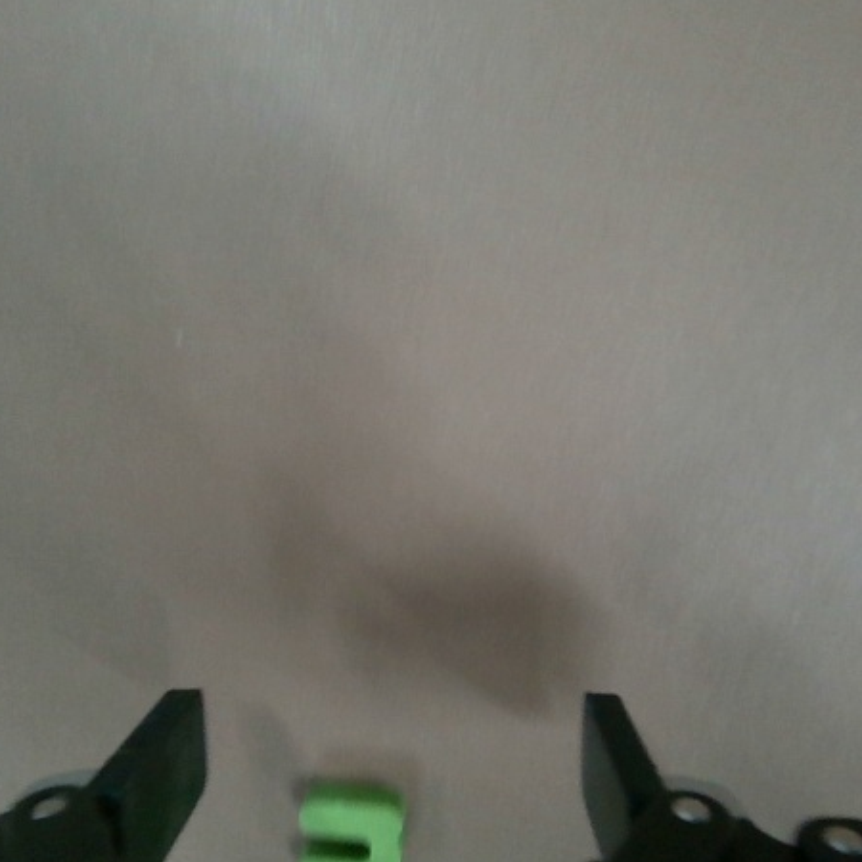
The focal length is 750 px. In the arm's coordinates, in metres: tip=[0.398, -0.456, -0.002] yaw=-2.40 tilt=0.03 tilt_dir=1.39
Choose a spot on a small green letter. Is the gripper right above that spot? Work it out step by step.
Small green letter: at (349, 841)
Going straight down, the gripper lands at: (393, 741)
Gap right in the picture ≈ -0.011 m
Gap up in the picture ≈ -0.024 m
Picture right, in the arm's axes = (cos(yaw), sin(yaw)) = (cos(-2.40), sin(-2.40)) = (-0.737, -0.675)
Picture up, in the arm's axes = (-sin(yaw), cos(yaw)) = (0.675, -0.737)
Move = gap right * picture right + gap up * picture up = -0.011 * (-0.737, -0.675) + (-0.024) * (0.675, -0.737) = (-0.008, 0.025) m
Goal = tip + move = (0.398, -0.456) + (-0.008, 0.025) = (0.390, -0.431) m
Distance to move = sqrt((-0.008)^2 + 0.025^2) = 0.026 m
Lined up (within 0.02 m)? 0.026 >= 0.02, so no
